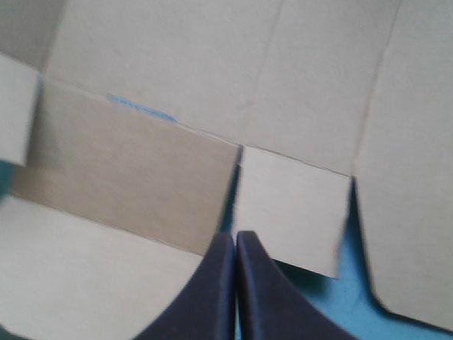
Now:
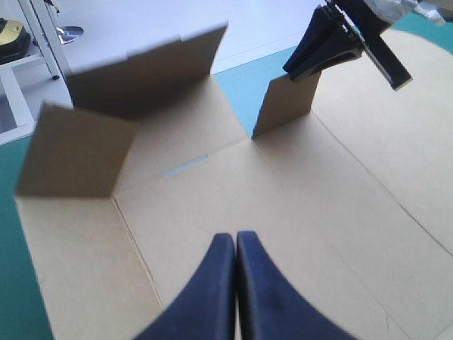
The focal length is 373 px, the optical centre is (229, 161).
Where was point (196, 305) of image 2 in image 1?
on the gripper
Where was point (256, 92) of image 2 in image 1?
out of view
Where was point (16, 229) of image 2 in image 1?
out of view
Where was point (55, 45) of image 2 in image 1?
out of view
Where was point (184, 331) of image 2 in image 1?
on the gripper
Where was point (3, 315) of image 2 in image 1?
out of view
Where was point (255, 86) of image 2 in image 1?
out of view
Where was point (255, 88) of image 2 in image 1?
out of view
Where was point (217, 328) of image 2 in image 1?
on the gripper
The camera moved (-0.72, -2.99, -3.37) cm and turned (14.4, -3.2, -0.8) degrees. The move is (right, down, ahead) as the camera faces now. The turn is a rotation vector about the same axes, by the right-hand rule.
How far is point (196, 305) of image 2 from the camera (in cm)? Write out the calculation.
Same point in image 1: it moves with the camera, so can't triangulate
Depth ≈ 7.7 cm
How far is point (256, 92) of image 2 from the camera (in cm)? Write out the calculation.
Same point in image 1: out of view, so can't triangulate
Depth ≈ 71.2 cm
